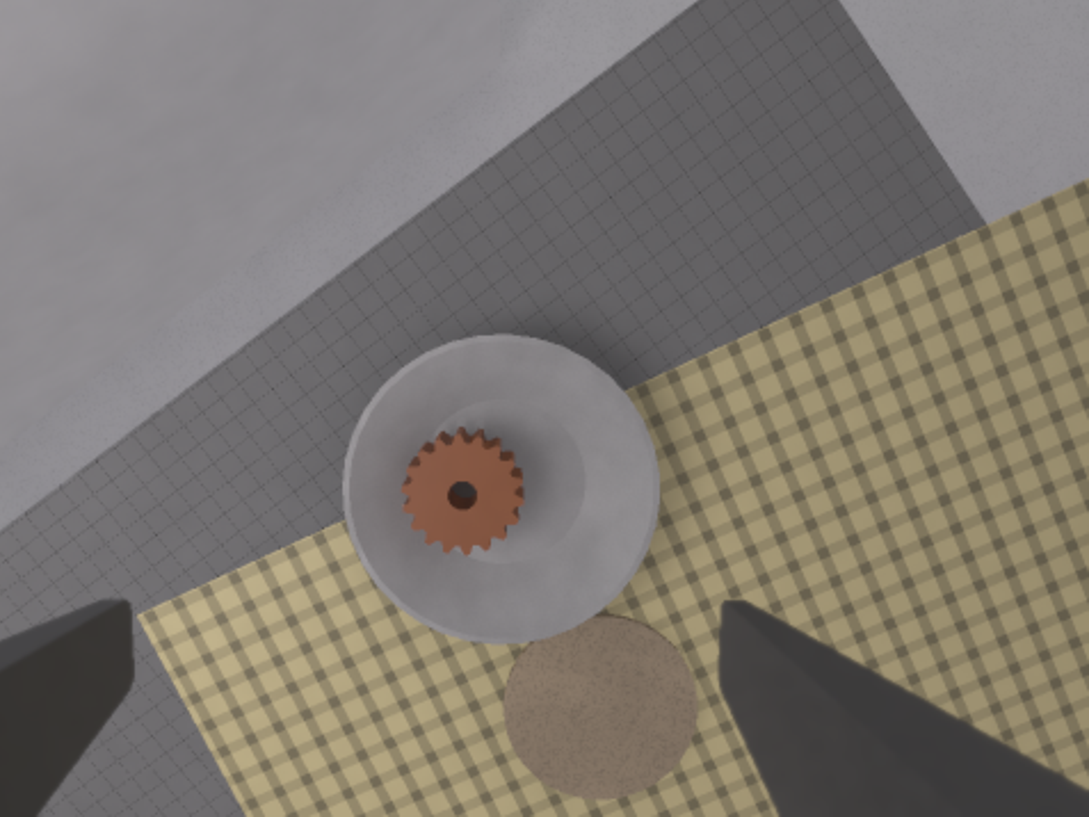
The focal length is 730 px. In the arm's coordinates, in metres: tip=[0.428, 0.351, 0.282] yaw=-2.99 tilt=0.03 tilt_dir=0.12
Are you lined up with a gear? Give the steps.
Gear: at (455, 510)
Going straight down, the gripper lands at: (483, 415)
Error right in the picture ≈ -0.012 m
Error up in the picture ≈ -0.041 m
Picture right, in the arm's axes = (cos(yaw), sin(yaw)) = (cos(-2.99), sin(-2.99)) = (-0.989, -0.151)
Picture up, in the arm's axes = (-sin(yaw), cos(yaw)) = (0.151, -0.989)
Move = error right × picture right + error up × picture up = -0.012 × (-0.989, -0.151) + (-0.041) × (0.151, -0.989) = (0.006, 0.042) m
Goal = tip + move = (0.428, 0.351) + (0.006, 0.042) = (0.434, 0.393) m
Distance to move = √(0.006² + 0.042²) = 0.042 m
Lined up (within 0.02 m)? 0.042 ≥ 0.02, so no
